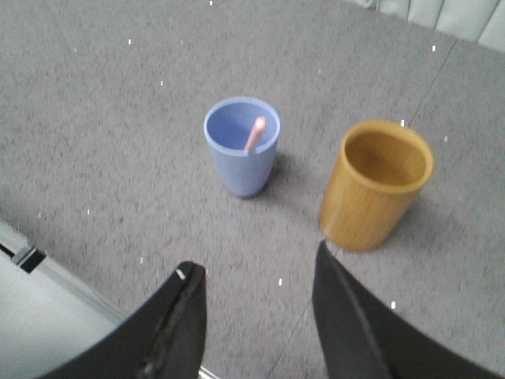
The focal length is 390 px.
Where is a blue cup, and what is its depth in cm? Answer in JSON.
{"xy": [245, 171], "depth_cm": 40.5}
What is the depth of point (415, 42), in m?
0.64
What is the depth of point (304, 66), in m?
0.61
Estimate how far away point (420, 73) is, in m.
0.60
